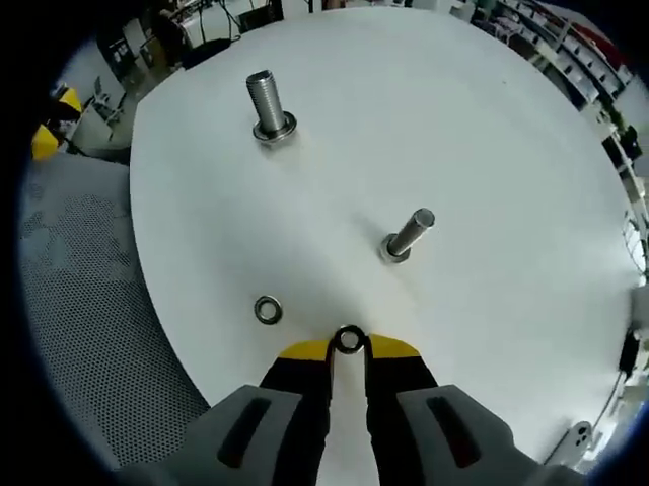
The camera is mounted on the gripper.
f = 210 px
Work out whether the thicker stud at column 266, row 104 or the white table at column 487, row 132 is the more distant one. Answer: The white table
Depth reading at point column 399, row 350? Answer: 8.7 cm
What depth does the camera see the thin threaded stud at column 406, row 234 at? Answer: 10.3 cm
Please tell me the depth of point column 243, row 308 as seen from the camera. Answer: 13.4 cm
